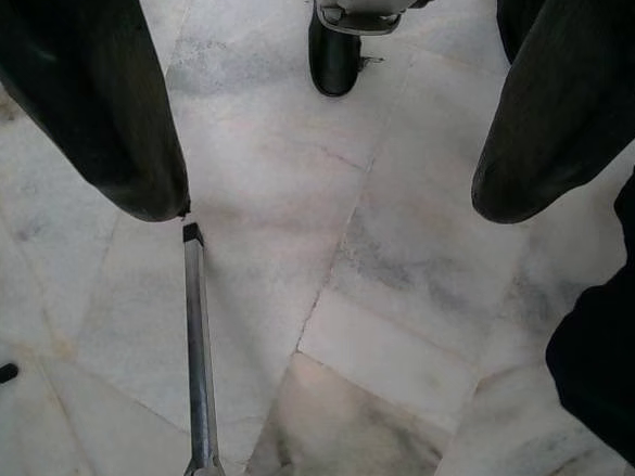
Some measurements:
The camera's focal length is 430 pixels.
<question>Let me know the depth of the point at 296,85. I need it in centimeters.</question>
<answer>62.2</answer>
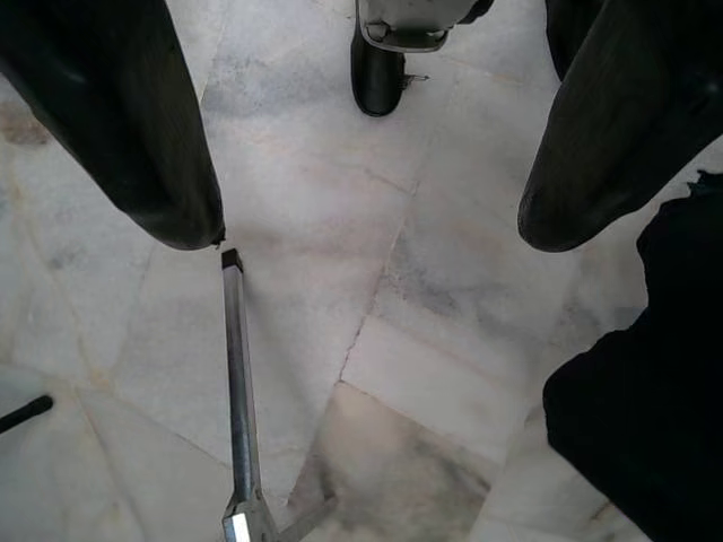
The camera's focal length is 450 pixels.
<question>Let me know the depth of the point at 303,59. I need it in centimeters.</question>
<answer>60.2</answer>
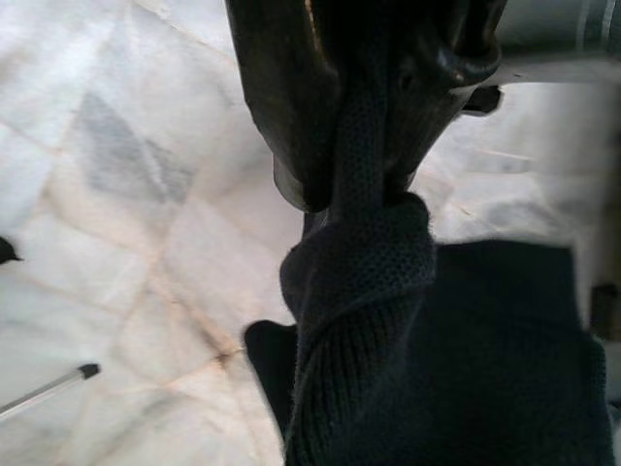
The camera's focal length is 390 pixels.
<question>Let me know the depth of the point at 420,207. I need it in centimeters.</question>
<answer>6.3</answer>
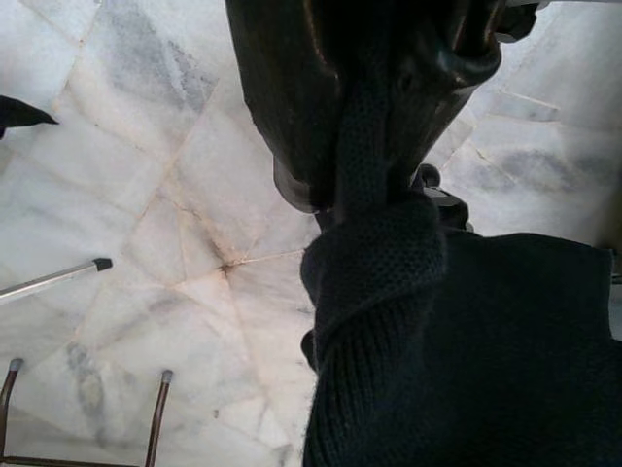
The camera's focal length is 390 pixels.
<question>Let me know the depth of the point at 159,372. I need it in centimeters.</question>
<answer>99.6</answer>
